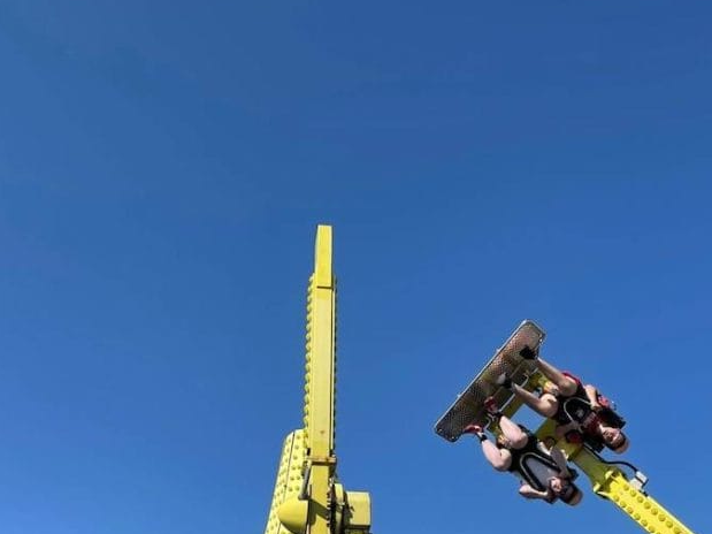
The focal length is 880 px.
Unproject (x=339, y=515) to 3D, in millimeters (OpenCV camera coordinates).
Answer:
(-278, 4341, 15119)

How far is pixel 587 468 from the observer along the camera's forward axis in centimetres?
1936

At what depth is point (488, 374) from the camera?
20262 mm

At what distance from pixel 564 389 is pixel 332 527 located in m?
7.15

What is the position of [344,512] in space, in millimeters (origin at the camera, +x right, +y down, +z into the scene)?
(-198, 4308, 15146)

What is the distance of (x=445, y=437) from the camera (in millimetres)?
20642

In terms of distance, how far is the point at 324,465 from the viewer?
15.7 metres

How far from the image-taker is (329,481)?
15.6 meters

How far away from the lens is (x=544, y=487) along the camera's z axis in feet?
64.1

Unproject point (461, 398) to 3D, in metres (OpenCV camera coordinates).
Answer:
(2.47, 3.09, 20.41)

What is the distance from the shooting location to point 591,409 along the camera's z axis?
1961cm

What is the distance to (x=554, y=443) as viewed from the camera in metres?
19.8

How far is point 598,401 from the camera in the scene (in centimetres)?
1969
